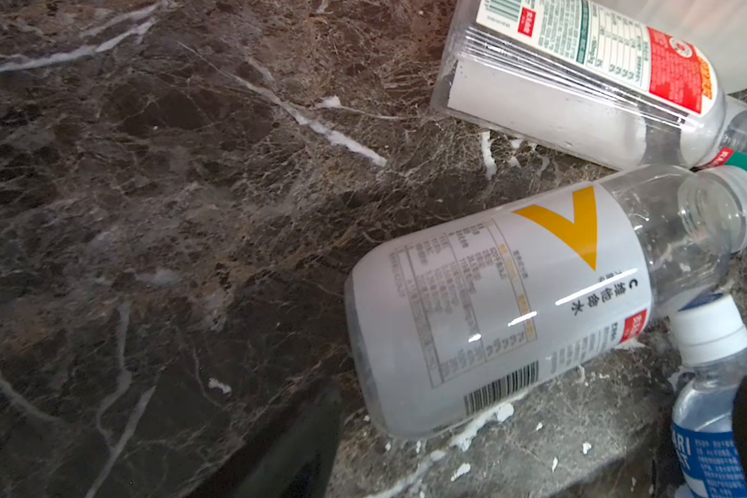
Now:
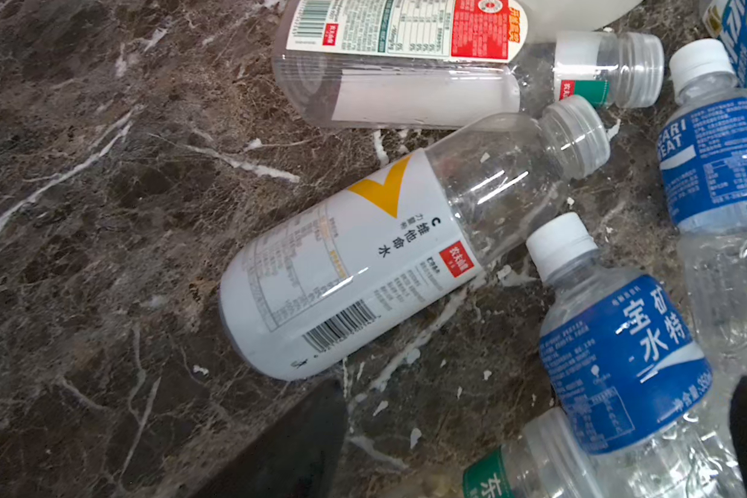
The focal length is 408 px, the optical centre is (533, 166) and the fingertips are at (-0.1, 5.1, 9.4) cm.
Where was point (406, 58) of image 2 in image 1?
[603, 79]
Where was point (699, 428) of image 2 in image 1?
out of view
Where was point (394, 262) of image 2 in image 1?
[583, 322]
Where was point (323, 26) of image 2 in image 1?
[519, 9]
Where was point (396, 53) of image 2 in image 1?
[595, 69]
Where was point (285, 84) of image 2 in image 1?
[458, 59]
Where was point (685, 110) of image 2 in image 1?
out of view
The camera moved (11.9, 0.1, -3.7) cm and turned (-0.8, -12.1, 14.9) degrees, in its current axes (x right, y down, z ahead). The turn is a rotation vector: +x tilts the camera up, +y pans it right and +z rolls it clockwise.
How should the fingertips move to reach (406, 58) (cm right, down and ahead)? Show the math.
In image 1: (603, 79)
Lens distortion: small
With the camera's turn undone = (603, 79) rotated by (0.8, 12.1, -14.9) degrees = (668, 41)
Disparity in x = 668 - 406 = 262 px
Pixels from centre = 668 - 533 = 135 px
Depth = (focal length × move right - pixels from centre × move ahead) / disparity = (408 × 11.9 - 135 × (-3.7)) / 262 = (4855.2 - (-499.5)) / 262 = 5354.7 / 262 = 20.4 cm
Right of the camera ≈ -6.4 cm
Down from the camera ≈ -5.0 cm
Offset = (right, down, depth) - fingertips = (-6.4, -5.0, 20.4) - (-0.1, 5.1, 9.4) = (-6.3, -10.1, 11.0) cm
Is that point where the fingertips would close? no
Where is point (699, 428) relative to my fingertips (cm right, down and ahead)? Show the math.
In image 1: out of view, so can't triangulate
Estimated depth ≈ 15.5 cm
Right of the camera ≈ 6.3 cm
Down from the camera ≈ 9.3 cm
Offset = (right, down, depth) - fingertips = (6.3, 9.3, 15.5) - (-0.1, 5.1, 9.4) = (6.4, 4.2, 6.1) cm
Is that point where the fingertips would close? no
